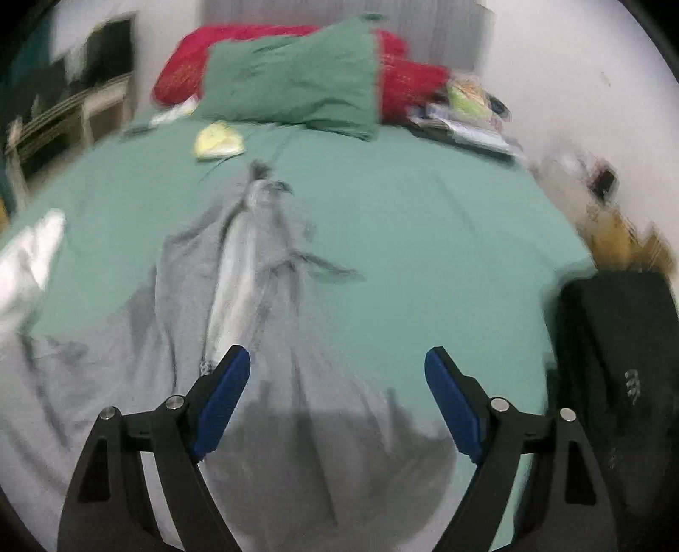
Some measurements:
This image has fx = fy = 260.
### I'd like the distance from the camera to the green pillow at <297, 81>.
(A) 27 cm (B) 53 cm (C) 14 cm
B

### Less than 8 cm between the lens and the grey sweatshirt at <238, 323>?
(A) Yes (B) No
B

### How distant is the green bed sheet at <425, 238> from the green pillow at <297, 81>?
(A) 22 cm (B) 14 cm (C) 55 cm (D) 35 cm
C

### Can you tell if the green bed sheet at <425, 238> is closer to the camera than the spot at <266, 298>?
(A) No (B) Yes
A

